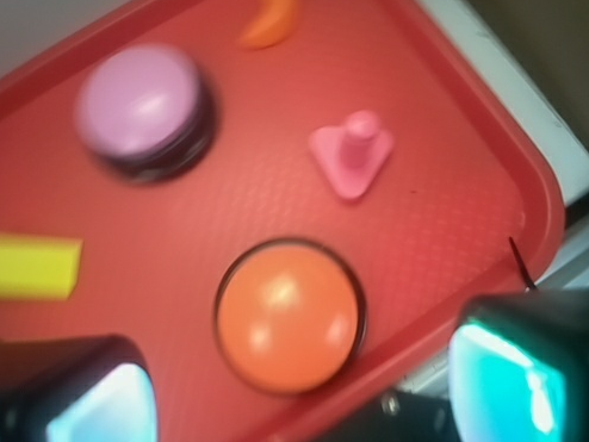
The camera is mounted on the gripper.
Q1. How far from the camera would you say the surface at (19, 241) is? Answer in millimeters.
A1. 255 mm.

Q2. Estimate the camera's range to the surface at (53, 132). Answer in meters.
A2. 0.272 m.

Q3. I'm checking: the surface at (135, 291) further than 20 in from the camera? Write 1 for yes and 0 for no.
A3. 0

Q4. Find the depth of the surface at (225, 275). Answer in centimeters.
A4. 22.7 cm.

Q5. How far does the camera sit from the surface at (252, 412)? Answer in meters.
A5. 0.224 m.

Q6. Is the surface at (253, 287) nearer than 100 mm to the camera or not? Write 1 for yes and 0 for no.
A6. 0

